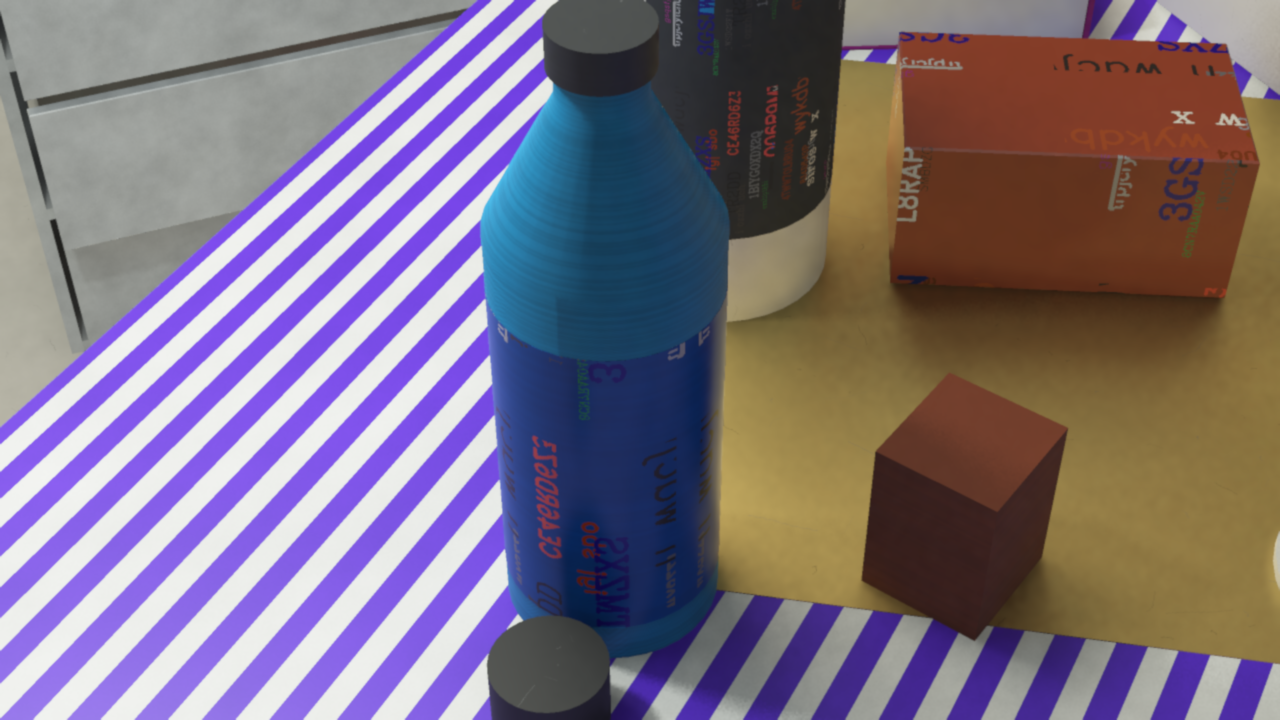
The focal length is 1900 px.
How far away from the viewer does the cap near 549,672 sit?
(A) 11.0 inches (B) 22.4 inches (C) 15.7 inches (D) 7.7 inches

B

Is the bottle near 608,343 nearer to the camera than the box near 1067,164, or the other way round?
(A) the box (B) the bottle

B

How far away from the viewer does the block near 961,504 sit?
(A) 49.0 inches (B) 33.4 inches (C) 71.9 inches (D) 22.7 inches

D

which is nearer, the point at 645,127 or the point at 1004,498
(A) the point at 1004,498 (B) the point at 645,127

B

